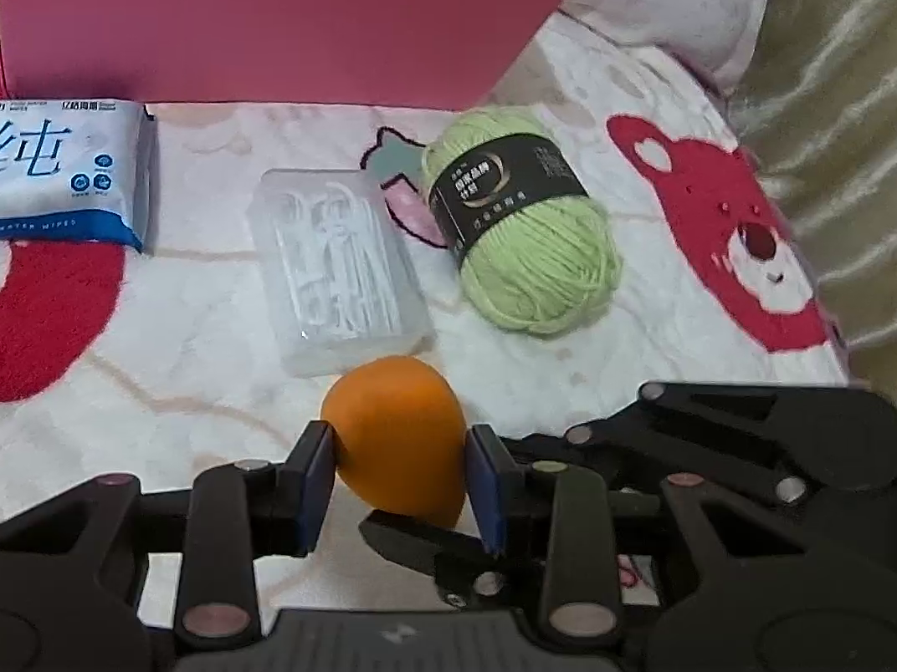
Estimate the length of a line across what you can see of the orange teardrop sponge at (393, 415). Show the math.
Actual size ≈ 4.1 cm
Endpoints: (391, 512), (395, 356)
Apparent size = √((395 − 391)² + (512 − 356)²) = 156 px
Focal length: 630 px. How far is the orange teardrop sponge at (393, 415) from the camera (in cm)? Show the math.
Depth = focal length × actual size ÷ apparent size = 630 × 4.1 ÷ 156 = 16.6 cm
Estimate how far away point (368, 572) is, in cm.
22.4
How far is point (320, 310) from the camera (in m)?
0.254
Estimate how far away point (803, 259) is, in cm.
47.6
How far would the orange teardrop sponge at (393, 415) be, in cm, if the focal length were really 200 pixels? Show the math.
Depth = focal length × actual size ÷ apparent size = 200 × 4.1 ÷ 156 = 5.3 cm
